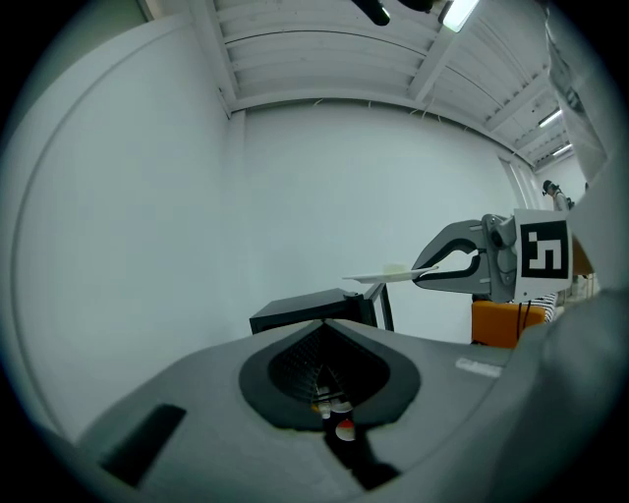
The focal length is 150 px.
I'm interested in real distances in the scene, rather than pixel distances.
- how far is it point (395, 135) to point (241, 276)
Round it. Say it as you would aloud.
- One hundred eighty-three centimetres
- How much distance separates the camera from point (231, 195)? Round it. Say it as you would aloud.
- Ninety centimetres
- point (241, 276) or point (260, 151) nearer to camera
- Point (241, 276)
